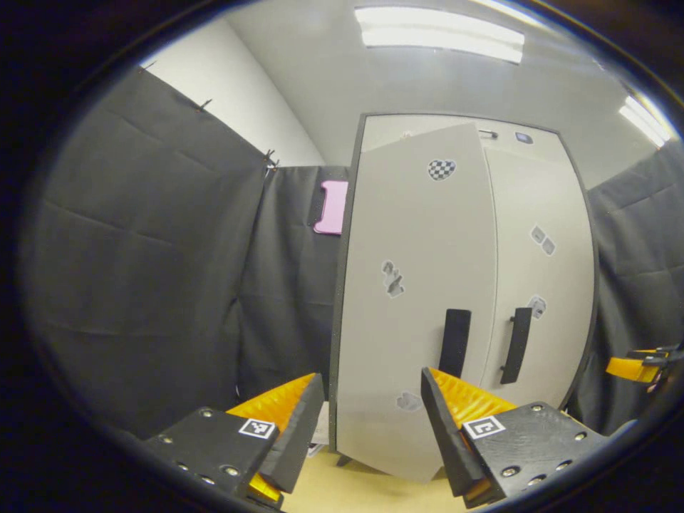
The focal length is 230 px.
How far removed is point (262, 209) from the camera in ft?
5.56

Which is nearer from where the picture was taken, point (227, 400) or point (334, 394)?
point (334, 394)

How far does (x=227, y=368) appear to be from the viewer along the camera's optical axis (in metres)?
1.25

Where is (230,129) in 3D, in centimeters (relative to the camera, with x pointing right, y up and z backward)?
(-92.8, 114.4, -139.5)

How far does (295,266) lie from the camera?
1548 mm

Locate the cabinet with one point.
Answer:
[465, 285]

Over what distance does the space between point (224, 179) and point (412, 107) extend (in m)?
2.62

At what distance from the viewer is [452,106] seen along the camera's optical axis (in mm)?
2114

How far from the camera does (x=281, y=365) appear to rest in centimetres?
139.9

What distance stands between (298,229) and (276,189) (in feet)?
1.56

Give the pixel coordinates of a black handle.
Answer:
(454, 342)

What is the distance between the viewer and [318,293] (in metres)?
1.48

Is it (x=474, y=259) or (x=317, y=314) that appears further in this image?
(x=317, y=314)

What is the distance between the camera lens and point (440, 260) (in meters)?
0.45

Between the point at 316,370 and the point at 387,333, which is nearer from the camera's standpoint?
the point at 387,333

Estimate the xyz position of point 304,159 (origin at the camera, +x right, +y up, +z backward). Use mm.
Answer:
(-641, 1781, -3357)

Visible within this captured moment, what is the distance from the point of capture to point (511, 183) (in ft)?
1.42

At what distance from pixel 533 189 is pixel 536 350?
473 millimetres

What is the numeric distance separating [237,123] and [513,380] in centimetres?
287.5
